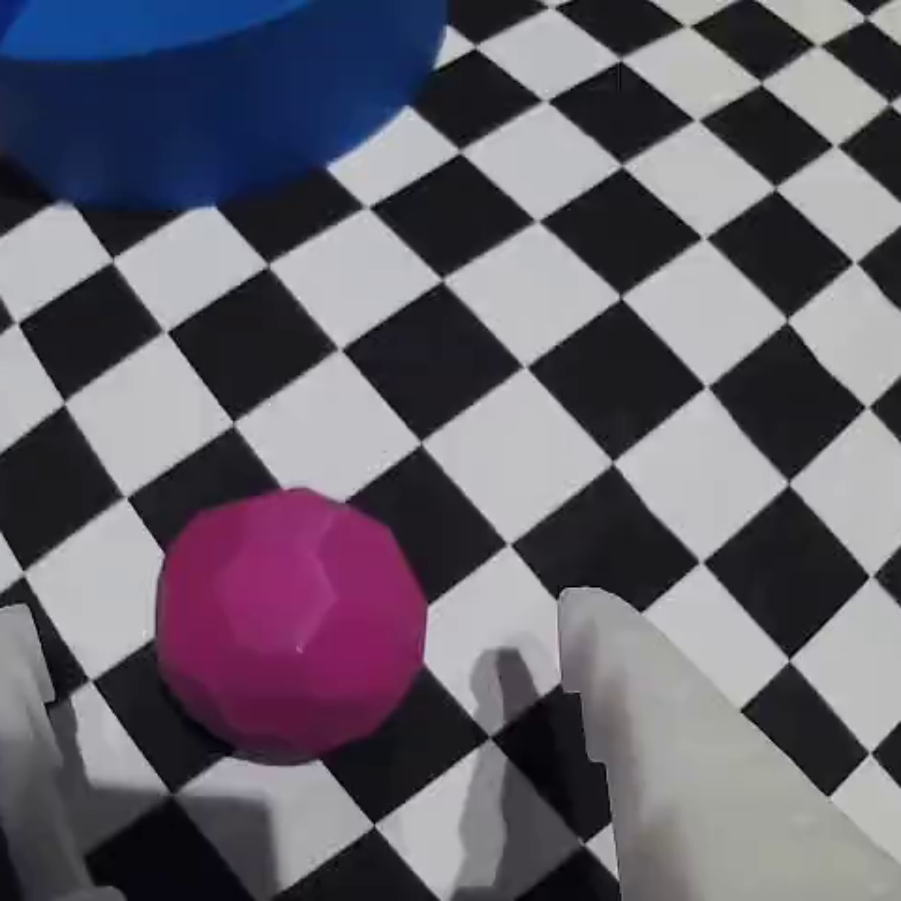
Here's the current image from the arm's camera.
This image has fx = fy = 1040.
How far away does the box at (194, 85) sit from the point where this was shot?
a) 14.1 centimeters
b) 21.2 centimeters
a)
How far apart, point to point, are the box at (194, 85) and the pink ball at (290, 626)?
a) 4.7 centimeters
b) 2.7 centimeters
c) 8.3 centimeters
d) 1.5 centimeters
c)
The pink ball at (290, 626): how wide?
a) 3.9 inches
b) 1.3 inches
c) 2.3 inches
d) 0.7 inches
b)
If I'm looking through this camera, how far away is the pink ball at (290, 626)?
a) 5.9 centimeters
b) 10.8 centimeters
b)
